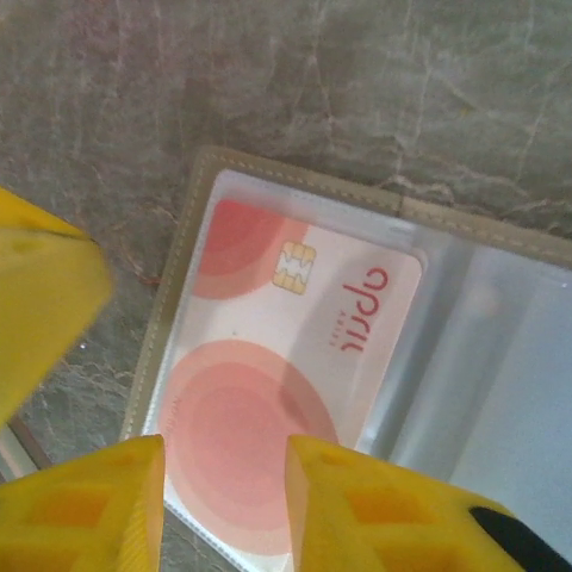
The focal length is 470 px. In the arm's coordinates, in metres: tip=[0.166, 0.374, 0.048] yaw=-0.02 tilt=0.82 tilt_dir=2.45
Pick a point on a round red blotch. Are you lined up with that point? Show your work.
Round red blotch: at (235, 402)
Going straight down, the gripper lands at: (297, 427)
Error right in the image ≈ -0.020 m
Error up in the image ≈ 0.004 m
Image right, in the arm's axes = (cos(yaw), sin(yaw)) = (cos(-0.02), sin(-0.02)) = (1.000, -0.020)
Image up, in the arm's axes = (-sin(yaw), cos(yaw)) = (0.020, 1.000)
Move = error right × image right + error up × image up = -0.020 × (1.000, -0.020) + 0.004 × (0.020, 1.000) = (-0.020, 0.004) m
Goal = tip + move = (0.166, 0.374) + (-0.020, 0.004) = (0.146, 0.378) m
Length of the move = √((-0.020)² + 0.004²) = 0.02040 m
Lined up (within 0.02 m)? 0.02040 ≥ 0.02, so no
